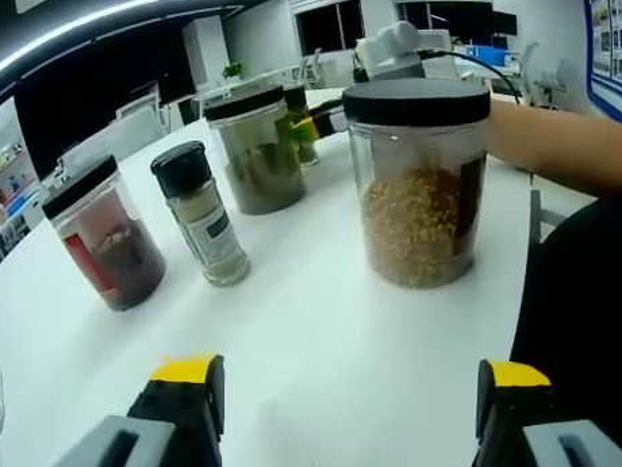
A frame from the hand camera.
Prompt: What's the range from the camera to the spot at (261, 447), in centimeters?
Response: That's 11 centimeters.

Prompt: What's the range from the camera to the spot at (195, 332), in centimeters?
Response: That's 19 centimeters.

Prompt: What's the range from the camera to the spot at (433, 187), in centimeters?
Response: That's 13 centimeters.

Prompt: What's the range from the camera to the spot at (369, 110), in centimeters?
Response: That's 12 centimeters.

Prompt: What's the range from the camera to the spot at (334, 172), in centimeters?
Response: That's 35 centimeters.

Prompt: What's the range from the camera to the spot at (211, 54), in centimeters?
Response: That's 509 centimeters.

